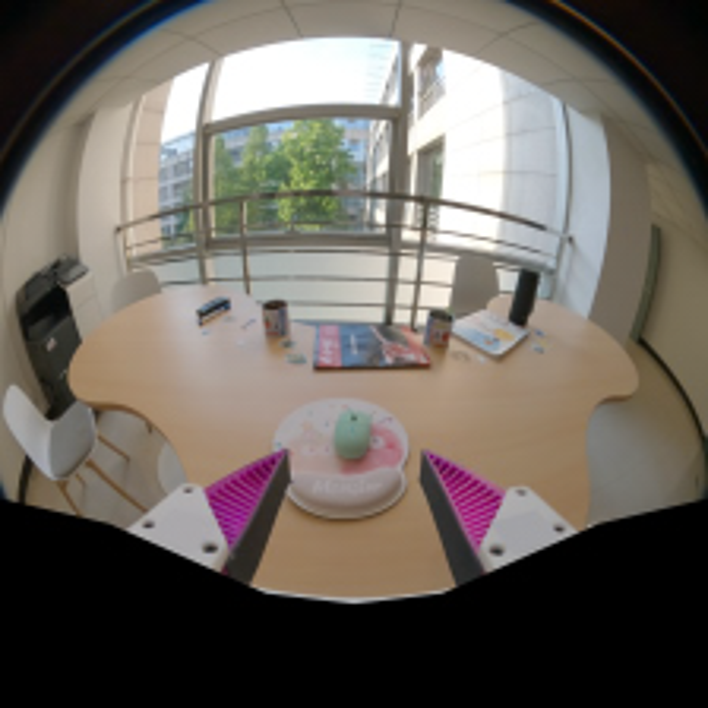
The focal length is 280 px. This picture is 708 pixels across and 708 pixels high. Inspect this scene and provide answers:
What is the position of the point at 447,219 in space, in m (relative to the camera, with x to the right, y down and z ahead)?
(0.682, -0.980, 1.786)

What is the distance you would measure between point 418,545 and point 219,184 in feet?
7.692

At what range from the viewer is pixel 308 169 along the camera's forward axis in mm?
1621

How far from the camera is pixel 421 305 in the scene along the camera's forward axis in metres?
2.142

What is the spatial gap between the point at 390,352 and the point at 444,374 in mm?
145

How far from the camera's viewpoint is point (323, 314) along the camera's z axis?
2192 millimetres

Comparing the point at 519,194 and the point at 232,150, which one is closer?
the point at 232,150

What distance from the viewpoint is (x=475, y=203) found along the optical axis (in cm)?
183.8

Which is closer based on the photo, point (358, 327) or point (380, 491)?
point (380, 491)

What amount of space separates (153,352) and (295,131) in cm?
179.4

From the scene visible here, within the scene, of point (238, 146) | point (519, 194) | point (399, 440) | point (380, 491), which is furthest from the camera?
point (519, 194)

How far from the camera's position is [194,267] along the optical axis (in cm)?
196.8

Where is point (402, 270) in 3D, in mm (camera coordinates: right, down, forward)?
(368, -628, 2015)

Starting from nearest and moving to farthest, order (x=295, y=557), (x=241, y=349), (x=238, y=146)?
1. (x=295, y=557)
2. (x=241, y=349)
3. (x=238, y=146)

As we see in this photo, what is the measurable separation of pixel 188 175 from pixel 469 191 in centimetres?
229.6

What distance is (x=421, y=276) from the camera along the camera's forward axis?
196.1cm

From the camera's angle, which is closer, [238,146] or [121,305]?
[121,305]

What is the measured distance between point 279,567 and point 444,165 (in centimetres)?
239.8

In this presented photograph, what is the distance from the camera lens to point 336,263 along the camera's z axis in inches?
78.03

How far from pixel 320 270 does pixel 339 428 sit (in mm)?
1755

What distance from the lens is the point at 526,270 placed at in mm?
799

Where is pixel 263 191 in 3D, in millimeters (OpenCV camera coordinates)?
(-652, -1166, 1670)

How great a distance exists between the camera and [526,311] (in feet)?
2.796
